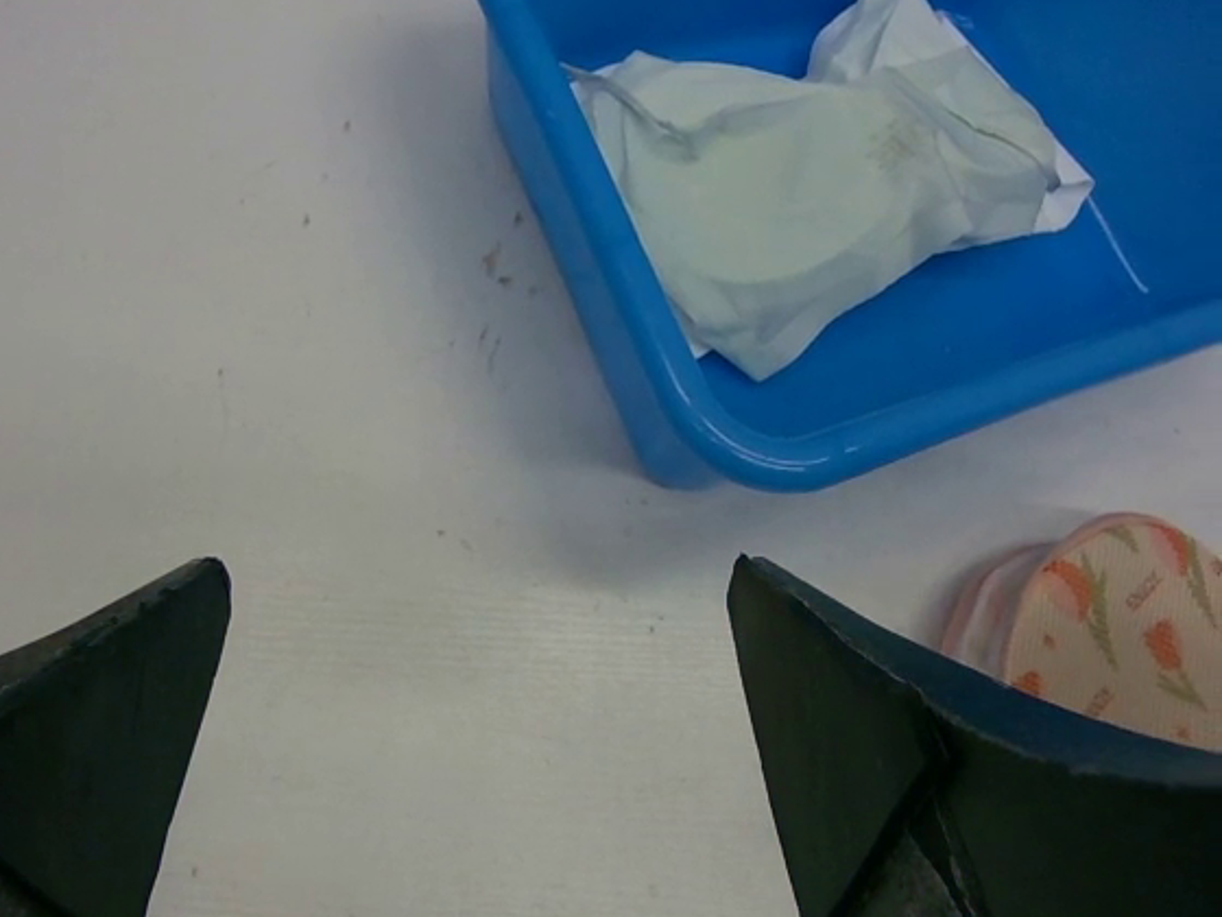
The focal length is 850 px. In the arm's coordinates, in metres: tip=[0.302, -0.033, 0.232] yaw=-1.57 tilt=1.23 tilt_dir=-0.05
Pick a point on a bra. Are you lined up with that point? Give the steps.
Bra: at (808, 184)
Spot straight below the gripper: (440, 687)
Gap right in the image: about 0.164 m
Gap up in the image: about 0.228 m
Image right, in the arm's axes = (cos(yaw), sin(yaw)) = (cos(-1.57), sin(-1.57)) = (0.001, -1.000)
Image up, in the arm's axes = (-sin(yaw), cos(yaw)) = (1.000, 0.001)
Move = gap right * image right + gap up * image up = 0.164 * (0.001, -1.000) + 0.228 * (1.000, 0.001) = (0.228, -0.164) m
Goal = tip + move = (0.302, -0.033) + (0.228, -0.164) = (0.530, -0.197) m
Distance to move = sqrt(0.228^2 + (-0.164)^2) = 0.281 m
Lined up (within 0.02 m)? 0.281 >= 0.02, so no
